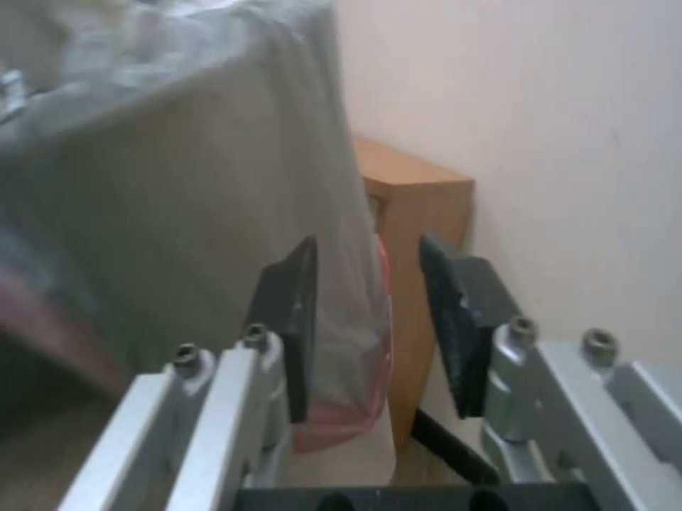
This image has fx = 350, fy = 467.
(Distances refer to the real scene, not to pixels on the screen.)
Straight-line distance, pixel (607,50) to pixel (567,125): 89 millimeters.
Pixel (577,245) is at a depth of 559 millimeters.
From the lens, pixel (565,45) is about 540 millimeters away.
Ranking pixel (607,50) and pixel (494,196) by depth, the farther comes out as pixel (494,196).
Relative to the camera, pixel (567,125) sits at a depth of 548 millimeters.
